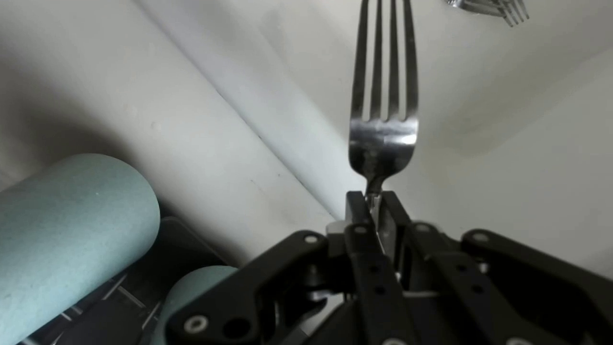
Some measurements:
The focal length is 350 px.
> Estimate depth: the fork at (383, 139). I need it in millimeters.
~160 millimeters
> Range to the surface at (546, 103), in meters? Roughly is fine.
~0.36 meters
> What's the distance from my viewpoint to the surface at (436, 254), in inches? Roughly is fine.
~4 inches
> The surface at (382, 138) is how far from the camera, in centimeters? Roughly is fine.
~16 centimeters
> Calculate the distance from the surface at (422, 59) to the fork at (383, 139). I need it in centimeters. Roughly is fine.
~25 centimeters
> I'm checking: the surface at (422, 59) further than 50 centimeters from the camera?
no
